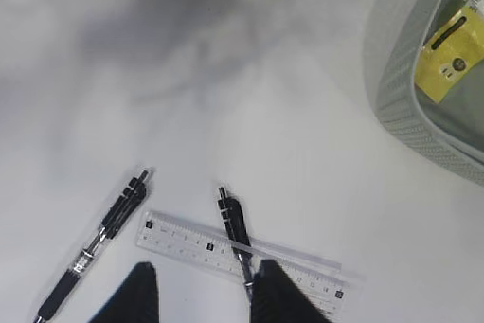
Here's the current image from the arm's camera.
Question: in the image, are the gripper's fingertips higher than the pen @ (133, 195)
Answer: No.

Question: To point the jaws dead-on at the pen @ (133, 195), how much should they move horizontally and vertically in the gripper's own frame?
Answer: It's 4.9 cm left and 8.4 cm down.

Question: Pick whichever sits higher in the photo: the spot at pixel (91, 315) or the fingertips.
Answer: The fingertips are higher in the photo.

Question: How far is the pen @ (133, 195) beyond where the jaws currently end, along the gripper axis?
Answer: Approximately 21.5 cm.

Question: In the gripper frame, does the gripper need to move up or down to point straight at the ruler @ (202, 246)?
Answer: The gripper should go down.

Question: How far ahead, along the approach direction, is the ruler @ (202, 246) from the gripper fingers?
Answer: Close to 20.4 cm.

